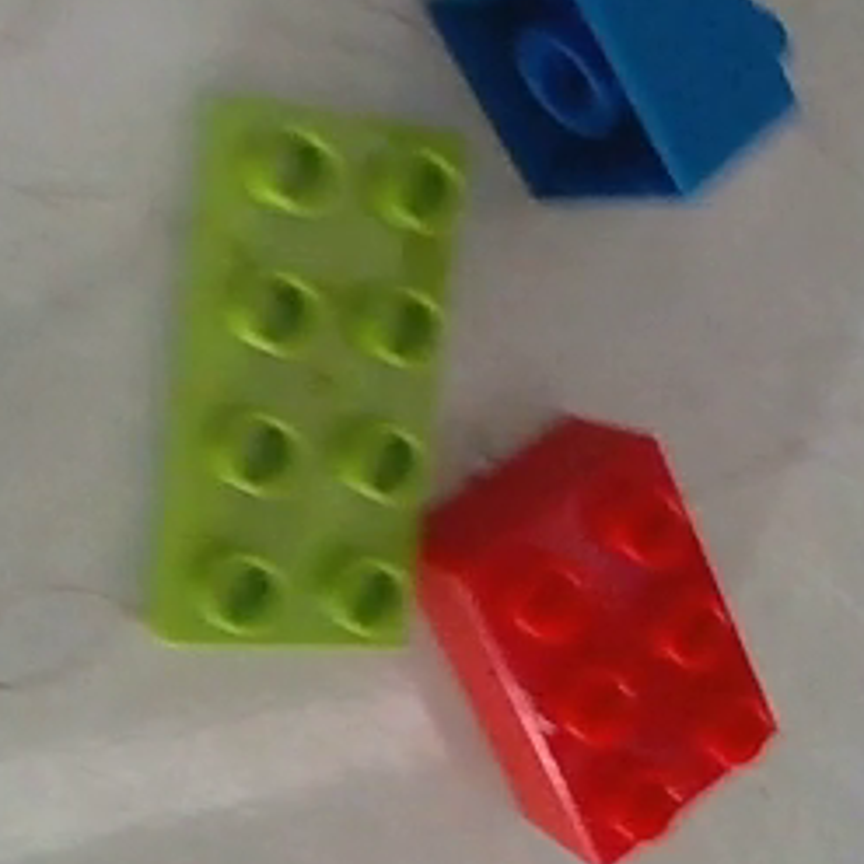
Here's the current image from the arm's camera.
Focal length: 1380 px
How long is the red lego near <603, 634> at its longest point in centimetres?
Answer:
5.0 cm end to end.
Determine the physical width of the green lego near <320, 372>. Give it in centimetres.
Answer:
About 3.2 cm across.
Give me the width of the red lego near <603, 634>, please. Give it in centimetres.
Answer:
Best guess: 3.5 cm.
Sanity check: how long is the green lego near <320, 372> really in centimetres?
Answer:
My estimate is 6.2 cm.
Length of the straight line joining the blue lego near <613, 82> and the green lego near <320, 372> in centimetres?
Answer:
They're about 4.7 cm apart.
